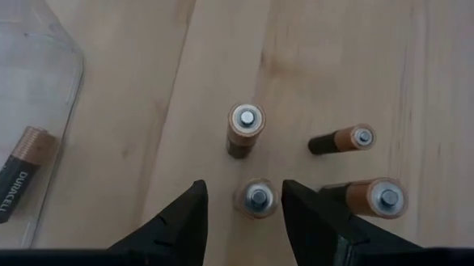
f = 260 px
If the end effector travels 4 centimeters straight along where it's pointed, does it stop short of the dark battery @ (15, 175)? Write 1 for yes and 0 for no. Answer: 0
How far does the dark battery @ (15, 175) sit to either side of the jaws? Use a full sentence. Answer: The lateral move that lines the hand up with the dark battery @ (15, 175) is 11.0 centimeters left.
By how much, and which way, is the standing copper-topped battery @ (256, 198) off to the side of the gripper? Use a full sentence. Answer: To line the gripper up with the standing copper-topped battery @ (256, 198), it needs to move 0.3 centimeters right.
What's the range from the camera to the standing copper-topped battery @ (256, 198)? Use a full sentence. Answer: The range from the camera to the standing copper-topped battery @ (256, 198) is 8.8 centimeters.
